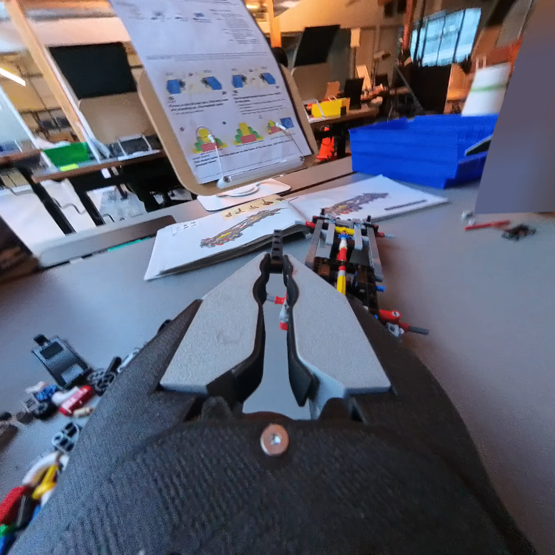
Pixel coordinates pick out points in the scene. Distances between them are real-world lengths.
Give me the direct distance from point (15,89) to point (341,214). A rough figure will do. approx. 752 cm
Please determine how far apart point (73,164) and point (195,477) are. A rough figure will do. approx. 202 cm
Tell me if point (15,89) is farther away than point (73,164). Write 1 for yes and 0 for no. 1
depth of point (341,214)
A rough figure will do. approx. 42 cm
